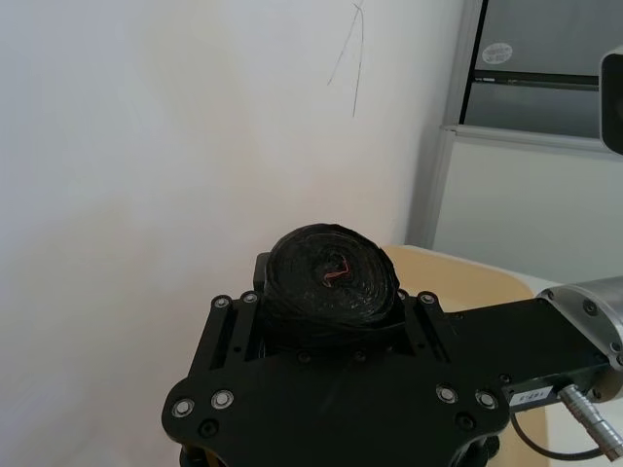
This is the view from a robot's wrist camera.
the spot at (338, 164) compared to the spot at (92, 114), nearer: The spot at (92, 114).
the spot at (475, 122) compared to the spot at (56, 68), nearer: The spot at (56, 68).
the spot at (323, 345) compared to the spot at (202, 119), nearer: The spot at (323, 345).
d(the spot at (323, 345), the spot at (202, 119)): 164 millimeters.
